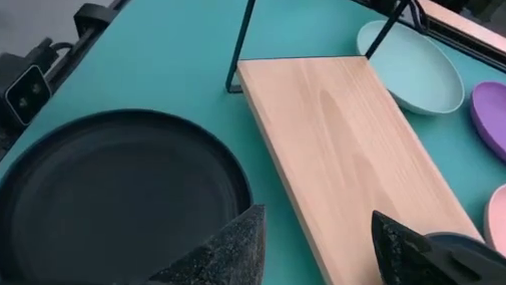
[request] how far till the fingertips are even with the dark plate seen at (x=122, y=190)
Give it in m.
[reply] 0.162 metres
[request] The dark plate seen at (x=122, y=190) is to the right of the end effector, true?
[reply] No
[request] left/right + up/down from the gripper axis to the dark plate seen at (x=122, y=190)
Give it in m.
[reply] Left: 0.154 metres / down: 0.070 metres
